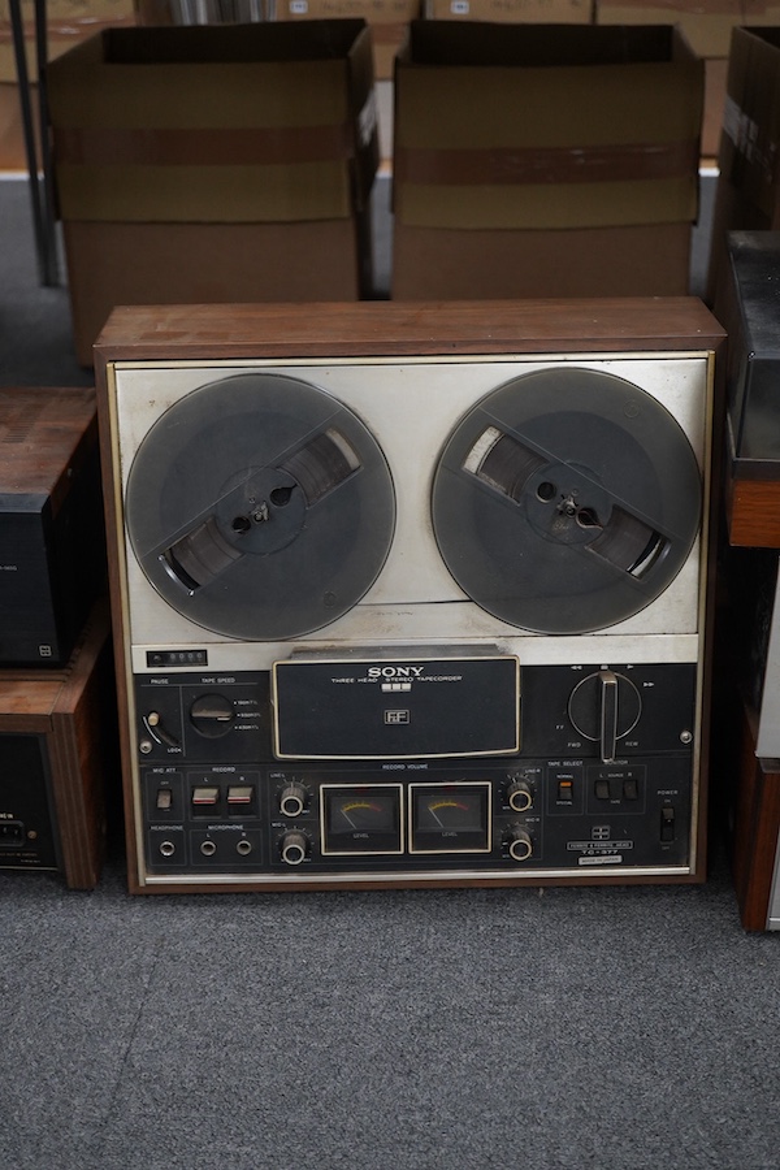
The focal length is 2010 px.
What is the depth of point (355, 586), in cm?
134.7
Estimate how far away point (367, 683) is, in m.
1.36
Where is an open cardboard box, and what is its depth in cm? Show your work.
Position in the image: (213, 167)
Endpoints: (60, 208), (375, 120)
Apparent span = sqrt((375 - 60)^2 + (208 - 120)^2) = 327 px
Physical span: about 30.2 cm
Depth = focal length * physical span / apparent span = 2010 * 30.2 / 327 = 185.6 cm
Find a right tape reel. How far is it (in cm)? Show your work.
Position in the image: (567, 499)
Endpoints: (453, 575), (679, 427)
Apparent span = sqrt((679 - 453)^2 + (575 - 427)^2) = 270 px
Physical span: about 17.8 cm
Depth = focal length * physical span / apparent span = 2010 * 17.8 / 270 = 132.5 cm
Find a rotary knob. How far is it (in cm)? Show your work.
Position in the image: (605, 710)
Endpoints: (605, 668), (605, 762)
Apparent span = 762 - 668 = 94 px
Physical span: about 6.4 cm
Depth = focal length * physical span / apparent span = 2010 * 6.4 / 94 = 136.9 cm
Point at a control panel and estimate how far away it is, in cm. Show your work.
Position in the image: (424, 804)
Endpoints: (139, 796), (693, 776)
Apparent span = sqrt((693 - 139)^2 + (796 - 776)^2) = 554 px
Physical span: about 38.7 cm
Depth = focal length * physical span / apparent span = 2010 * 38.7 / 554 = 140.4 cm
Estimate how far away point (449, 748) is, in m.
1.38
